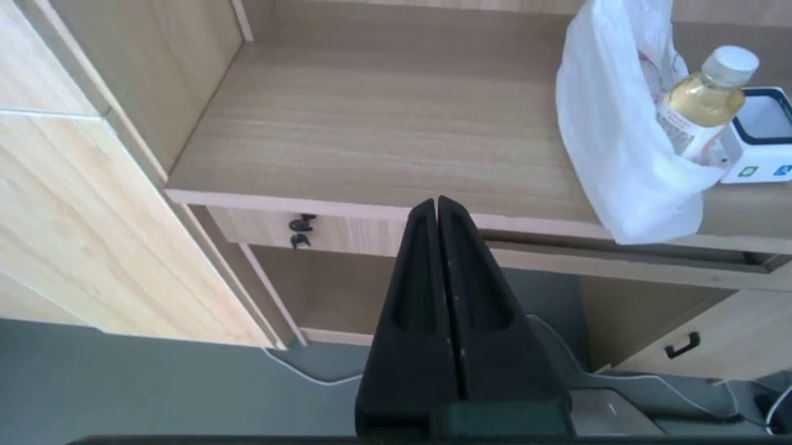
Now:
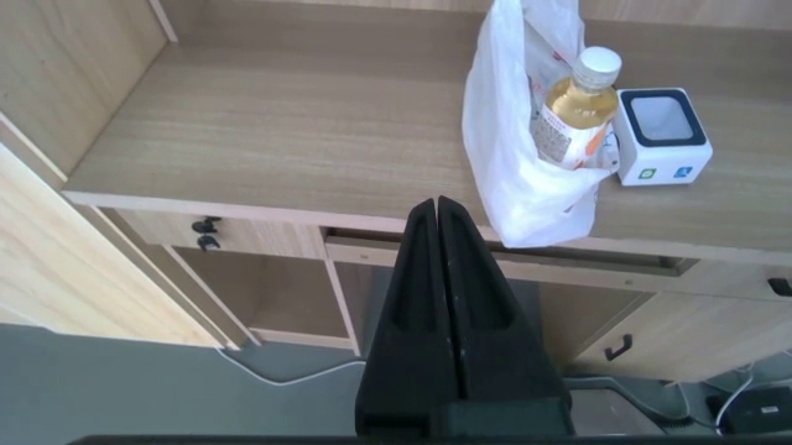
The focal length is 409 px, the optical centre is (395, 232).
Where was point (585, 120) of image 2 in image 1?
[715, 118]
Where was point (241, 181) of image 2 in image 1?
[343, 179]
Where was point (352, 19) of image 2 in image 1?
[421, 18]
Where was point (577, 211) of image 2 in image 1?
[688, 209]
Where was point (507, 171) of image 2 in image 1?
[636, 168]
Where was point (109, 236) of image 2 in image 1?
[195, 235]
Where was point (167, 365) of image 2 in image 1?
[213, 365]
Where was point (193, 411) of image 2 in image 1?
[242, 410]
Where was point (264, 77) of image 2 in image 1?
[345, 76]
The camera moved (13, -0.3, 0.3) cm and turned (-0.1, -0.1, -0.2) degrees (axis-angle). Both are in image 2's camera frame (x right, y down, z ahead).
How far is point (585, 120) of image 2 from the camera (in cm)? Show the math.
In image 1: (715, 118)
Lens distortion: small
With the camera's turn undone = (715, 118) rotated by (0.1, 0.1, 0.2) degrees = (717, 118)
Disparity in x = 717 - 585 = 132 px
Pixels from centre = 717 - 395 = 322 px
Depth = (focal length · move right - pixels from centre · move ahead) / disparity = (409 · 13 - 322 · 0.3) / 132 = (5317 - 96.6) / 132 = 5220.4 / 132 = 39.5 cm
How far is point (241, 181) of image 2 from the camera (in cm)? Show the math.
In image 1: (343, 179)
Lens distortion: small
With the camera's turn undone = (343, 179) rotated by (0.1, 0.1, 0.2) degrees = (344, 178)
Disparity in x = 344 - 241 = 103 px
Pixels from centre = 344 - 395 = -51 px
Depth = (focal length · move right - pixels from centre · move ahead) / disparity = (409 · 13 - (-51) · 0.3) / 103 = (5317 - (-15.3)) / 103 = 5332.3 / 103 = 51.8 cm
